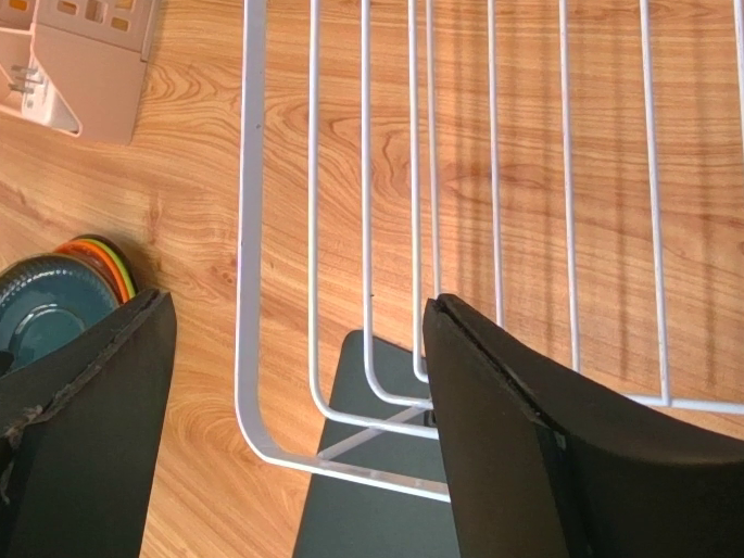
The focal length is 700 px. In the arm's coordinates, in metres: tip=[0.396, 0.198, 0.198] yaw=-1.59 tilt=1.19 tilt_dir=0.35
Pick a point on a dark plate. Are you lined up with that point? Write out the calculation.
Dark plate: pixel (47, 299)
Where the gripper would land if lowered vertically: (603, 321)
Error right in the image ≈ -0.399 m
Error up in the image ≈ 0.024 m
Image right, in the arm's axes = (cos(yaw), sin(yaw)) = (cos(-1.59), sin(-1.59)) = (-0.019, -1.000)
Image up, in the arm's axes = (-sin(yaw), cos(yaw)) = (1.000, -0.019)
Move = error right · image right + error up · image up = -0.399 · (-0.019, -1.000) + 0.024 · (1.000, -0.019) = (0.032, 0.399) m
Goal = tip + move = (0.396, 0.198) + (0.032, 0.399) = (0.428, 0.597) m
Length of the move = √(0.032² + 0.399²) = 0.400 m
Lined up (within 0.02 m)? 0.400 ≥ 0.02, so no
